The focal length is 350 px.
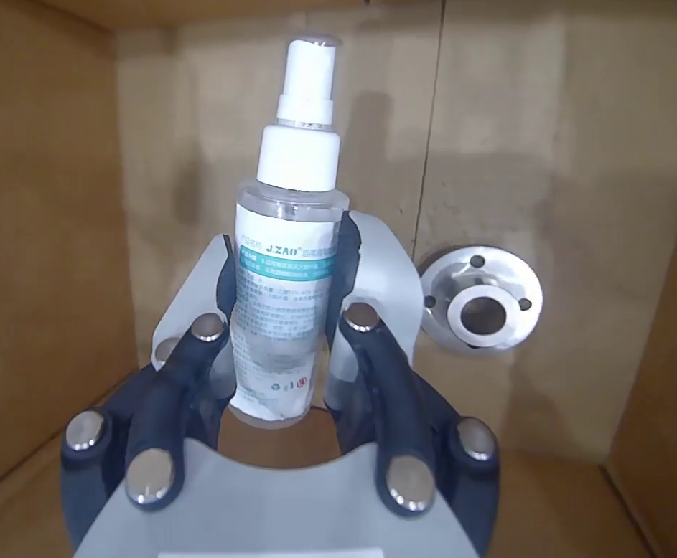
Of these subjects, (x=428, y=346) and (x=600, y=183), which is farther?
(x=428, y=346)

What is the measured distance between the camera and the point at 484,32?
5.56 inches

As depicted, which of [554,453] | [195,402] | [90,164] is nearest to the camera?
[195,402]

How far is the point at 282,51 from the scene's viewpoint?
6.15 inches

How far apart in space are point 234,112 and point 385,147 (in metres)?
0.081

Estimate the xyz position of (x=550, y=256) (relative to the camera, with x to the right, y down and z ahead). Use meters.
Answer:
(0.095, -0.010, 0.167)

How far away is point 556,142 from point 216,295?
154 millimetres

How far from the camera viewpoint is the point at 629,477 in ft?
0.576

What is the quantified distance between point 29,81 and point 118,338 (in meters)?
0.151

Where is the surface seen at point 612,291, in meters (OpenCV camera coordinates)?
(0.123, 0.006, 0.167)

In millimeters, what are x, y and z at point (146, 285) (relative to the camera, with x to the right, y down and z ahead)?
(-125, 5, 208)

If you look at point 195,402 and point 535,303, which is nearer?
point 195,402

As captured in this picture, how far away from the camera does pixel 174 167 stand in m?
0.182

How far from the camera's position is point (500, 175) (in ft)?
0.521

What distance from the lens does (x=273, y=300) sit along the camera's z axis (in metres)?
0.114

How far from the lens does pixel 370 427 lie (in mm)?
75

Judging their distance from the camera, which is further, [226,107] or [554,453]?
[554,453]

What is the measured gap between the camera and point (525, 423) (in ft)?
0.644

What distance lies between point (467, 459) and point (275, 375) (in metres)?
0.073

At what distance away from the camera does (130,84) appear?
0.561ft

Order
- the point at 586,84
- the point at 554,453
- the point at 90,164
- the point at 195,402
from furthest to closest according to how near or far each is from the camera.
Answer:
the point at 554,453
the point at 90,164
the point at 586,84
the point at 195,402

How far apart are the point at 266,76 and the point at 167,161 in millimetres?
75

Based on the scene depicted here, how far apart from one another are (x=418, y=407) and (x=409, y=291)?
0.035 m
